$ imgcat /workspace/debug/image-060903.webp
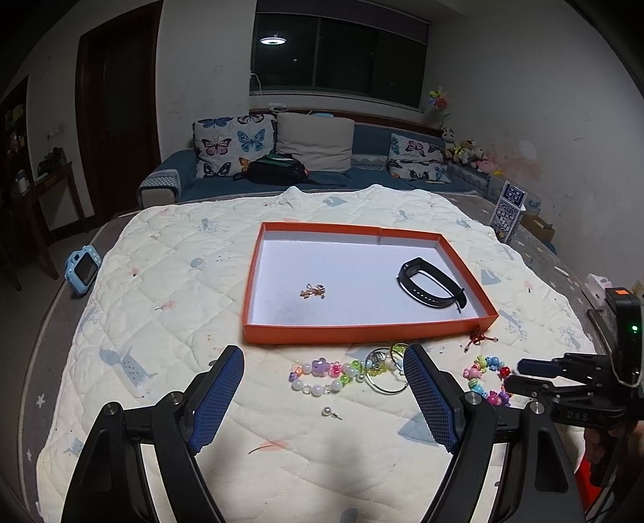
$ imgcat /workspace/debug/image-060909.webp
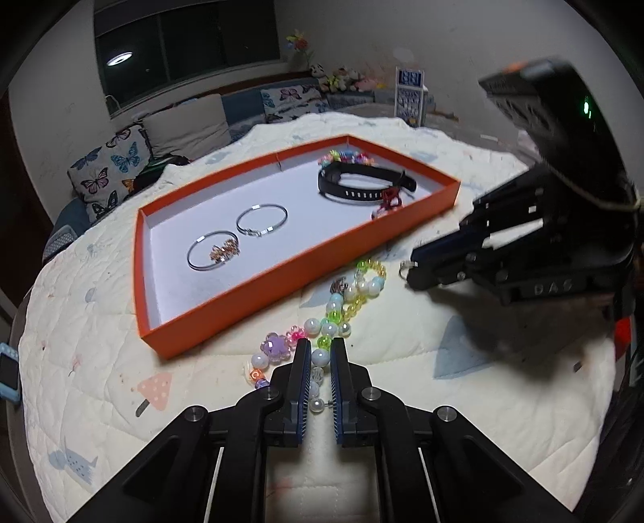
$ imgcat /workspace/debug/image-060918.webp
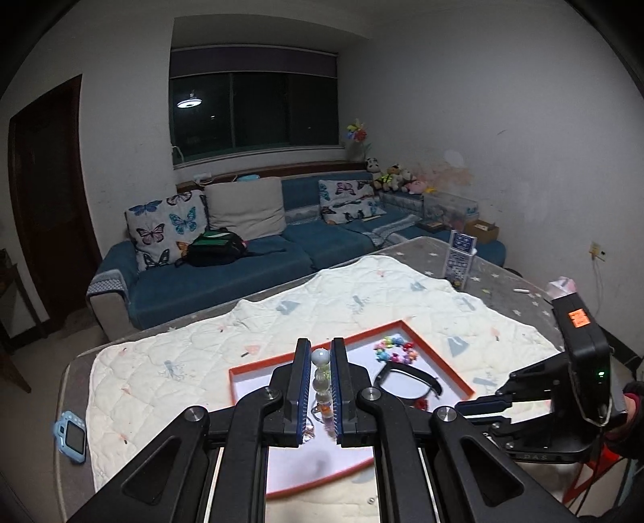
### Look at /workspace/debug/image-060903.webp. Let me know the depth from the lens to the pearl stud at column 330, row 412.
187 mm

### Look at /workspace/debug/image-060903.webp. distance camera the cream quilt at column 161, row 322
237 mm

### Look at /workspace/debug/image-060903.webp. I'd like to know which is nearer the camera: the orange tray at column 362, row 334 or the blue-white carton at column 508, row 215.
the orange tray

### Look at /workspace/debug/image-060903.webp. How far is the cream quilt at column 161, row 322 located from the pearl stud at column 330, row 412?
207 mm

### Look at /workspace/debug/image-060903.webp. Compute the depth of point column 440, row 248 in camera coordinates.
390 mm

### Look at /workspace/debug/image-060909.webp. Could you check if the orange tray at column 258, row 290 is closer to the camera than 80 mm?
no

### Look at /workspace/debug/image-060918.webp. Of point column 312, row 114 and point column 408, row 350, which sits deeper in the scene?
point column 312, row 114

